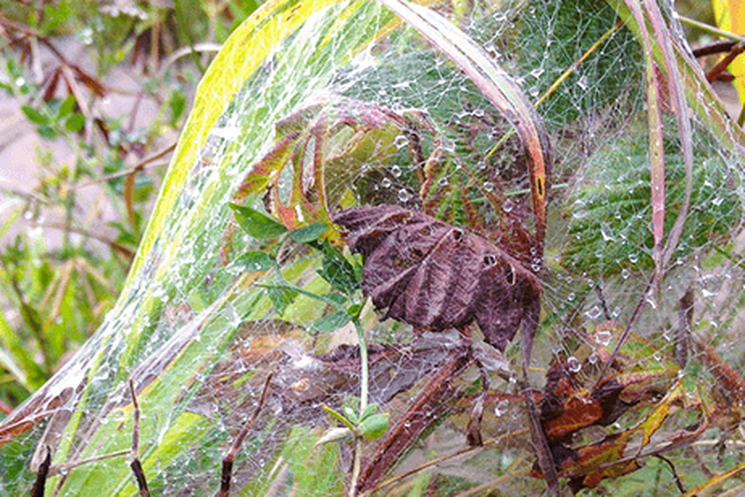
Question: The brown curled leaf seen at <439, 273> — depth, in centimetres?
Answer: 21 cm.

